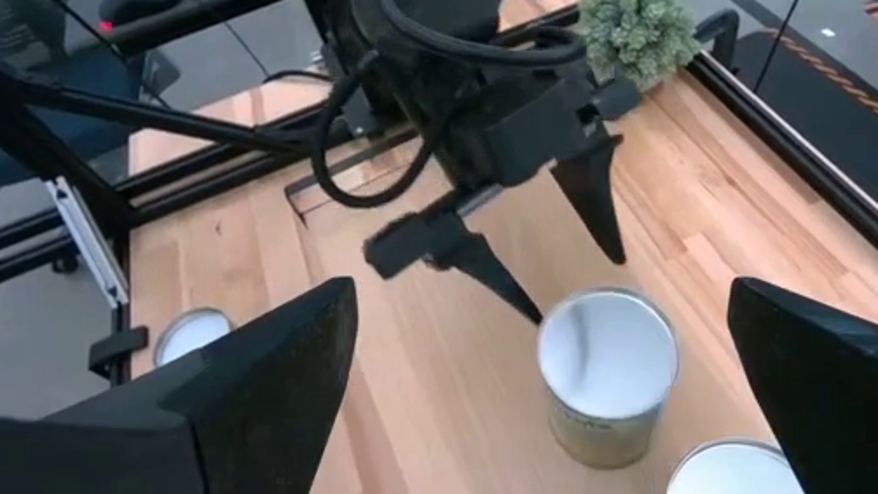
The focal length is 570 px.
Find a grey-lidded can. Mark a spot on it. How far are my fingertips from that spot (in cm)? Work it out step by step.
Where the fingertips would meet: at (552, 297), depth ≈ 10.9 cm
Grey-lidded can: at (604, 337), depth ≈ 27.0 cm
Ahead = object depth - fingertip depth = 27.0 - 10.9 = 16.1 cm
Right of the fingertips ≈ 4.1 cm
Down from the fingertips ≈ 4.7 cm
Distance = sqrt(ahead^2 + right^2 + down^2) = sqrt(16.1^2 + 4.1^2 + 4.7^2) = 17.3 cm
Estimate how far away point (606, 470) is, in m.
0.321
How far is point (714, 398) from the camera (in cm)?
33.7
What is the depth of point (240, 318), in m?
0.592
